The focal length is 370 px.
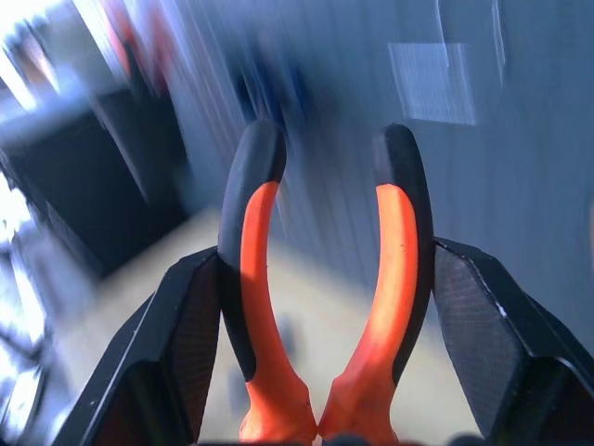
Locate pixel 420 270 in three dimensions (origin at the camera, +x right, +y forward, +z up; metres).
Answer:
(0.032, 0.091, -0.012)

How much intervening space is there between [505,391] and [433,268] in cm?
3.5

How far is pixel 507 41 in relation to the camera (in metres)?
0.161

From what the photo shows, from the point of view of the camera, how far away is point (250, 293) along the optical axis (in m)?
0.088

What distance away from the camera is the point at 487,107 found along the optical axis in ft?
0.607

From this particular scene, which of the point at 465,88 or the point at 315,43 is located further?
the point at 315,43

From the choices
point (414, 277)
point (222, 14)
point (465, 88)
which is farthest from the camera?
point (222, 14)

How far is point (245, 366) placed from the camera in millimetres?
85

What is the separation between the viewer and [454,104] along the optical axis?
19.7 centimetres

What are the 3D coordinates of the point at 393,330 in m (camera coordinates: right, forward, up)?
(0.024, 0.086, -0.025)

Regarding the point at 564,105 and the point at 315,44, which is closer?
the point at 564,105

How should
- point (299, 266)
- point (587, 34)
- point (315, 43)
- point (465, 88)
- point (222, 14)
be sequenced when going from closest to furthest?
point (587, 34) < point (465, 88) < point (315, 43) < point (222, 14) < point (299, 266)

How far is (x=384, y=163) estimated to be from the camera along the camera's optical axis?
0.330 feet

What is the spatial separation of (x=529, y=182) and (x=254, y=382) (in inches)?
7.26

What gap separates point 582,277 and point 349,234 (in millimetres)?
183

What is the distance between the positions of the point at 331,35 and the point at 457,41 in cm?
8.1

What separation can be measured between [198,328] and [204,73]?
337 mm

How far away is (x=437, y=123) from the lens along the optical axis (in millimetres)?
211

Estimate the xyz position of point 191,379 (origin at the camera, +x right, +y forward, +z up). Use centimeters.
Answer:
(-2.0, 7.1, -3.0)

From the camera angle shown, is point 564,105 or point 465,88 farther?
point 465,88

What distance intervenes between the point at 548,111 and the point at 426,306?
0.444 feet

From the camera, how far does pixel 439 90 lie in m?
0.198

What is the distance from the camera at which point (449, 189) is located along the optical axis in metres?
0.234
